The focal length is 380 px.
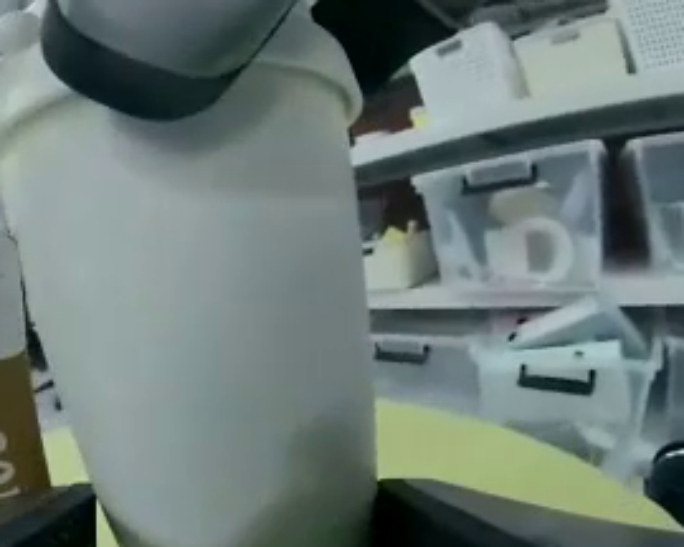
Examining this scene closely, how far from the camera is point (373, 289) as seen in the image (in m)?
1.188

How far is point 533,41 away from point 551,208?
0.413m

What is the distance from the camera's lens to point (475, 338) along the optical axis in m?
1.043

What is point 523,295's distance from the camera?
93.2cm

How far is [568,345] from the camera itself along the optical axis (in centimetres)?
88.5

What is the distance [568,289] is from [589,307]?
5.9cm

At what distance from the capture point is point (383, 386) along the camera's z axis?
4.075 feet

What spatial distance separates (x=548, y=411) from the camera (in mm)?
850

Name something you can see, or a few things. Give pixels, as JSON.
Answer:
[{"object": "white plastic bottle", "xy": [193, 312]}]

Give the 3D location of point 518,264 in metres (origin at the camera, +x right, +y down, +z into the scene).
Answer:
(0.417, -0.023, 0.916)

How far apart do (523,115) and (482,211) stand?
253mm

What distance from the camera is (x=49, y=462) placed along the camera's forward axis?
22.0 centimetres

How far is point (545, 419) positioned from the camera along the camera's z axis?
0.858 m

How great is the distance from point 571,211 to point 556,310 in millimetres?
237

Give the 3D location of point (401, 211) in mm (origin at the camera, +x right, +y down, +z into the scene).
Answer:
(258, -265, 1685)
